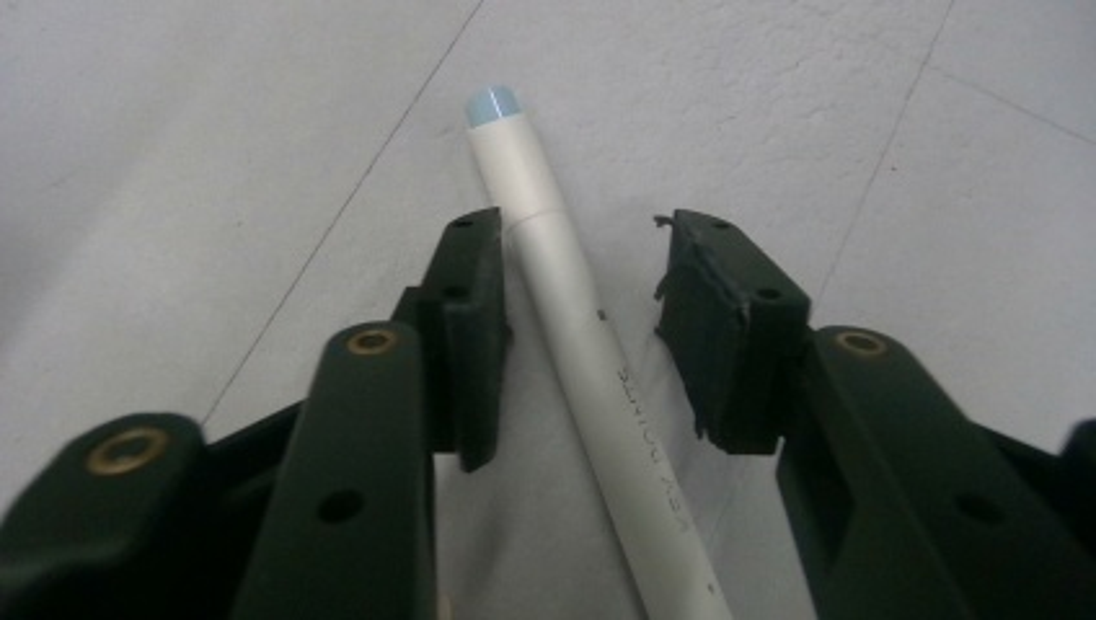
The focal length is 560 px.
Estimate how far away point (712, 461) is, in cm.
10.5
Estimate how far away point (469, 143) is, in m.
0.117
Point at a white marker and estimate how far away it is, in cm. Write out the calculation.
Position in the image: (569, 321)
Edge pixels: (557, 374), (619, 350)
Size in the image = √((619 - 557)² + (374 - 350)²) = 66 px
Actual size ≈ 1.2 cm
Depth = focal length × actual size / size in the image = 560 × 1.2 / 66 = 10.2 cm
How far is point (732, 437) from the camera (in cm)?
8.0
